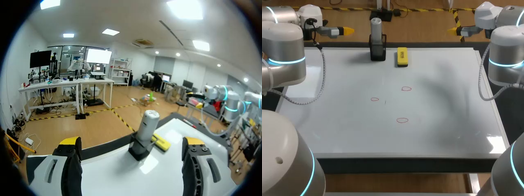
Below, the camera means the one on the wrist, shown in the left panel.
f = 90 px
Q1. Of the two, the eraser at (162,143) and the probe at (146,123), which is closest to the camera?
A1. probe

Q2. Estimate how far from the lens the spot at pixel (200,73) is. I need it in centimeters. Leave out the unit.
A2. 331.0

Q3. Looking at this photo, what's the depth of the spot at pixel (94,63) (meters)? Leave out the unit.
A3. 1.875

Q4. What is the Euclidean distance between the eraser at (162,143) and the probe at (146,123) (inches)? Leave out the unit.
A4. 8.0

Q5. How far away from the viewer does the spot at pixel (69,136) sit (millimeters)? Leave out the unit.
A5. 1056

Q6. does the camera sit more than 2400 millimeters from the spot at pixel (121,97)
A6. Yes.

